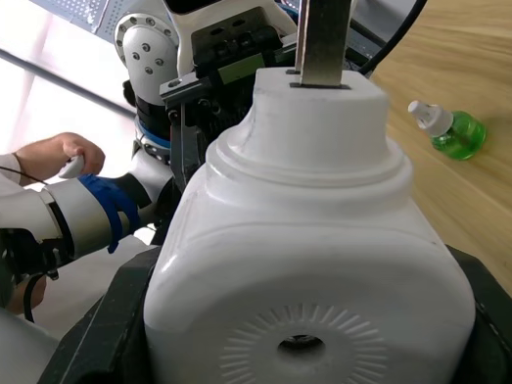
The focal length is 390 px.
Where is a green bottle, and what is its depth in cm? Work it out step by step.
Position in the image: (456, 133)
Edges: (434, 145), (454, 112)
Size in the image = sqrt((454 - 434)**2 + (145 - 112)**2) = 39 px
Real size ~ 3.8 cm
Distance = focal length * real size / size in the image = 390 * 3.8 / 39 = 38.0 cm
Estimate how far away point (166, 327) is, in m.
0.061
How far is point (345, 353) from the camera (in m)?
0.067
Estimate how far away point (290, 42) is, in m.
0.169
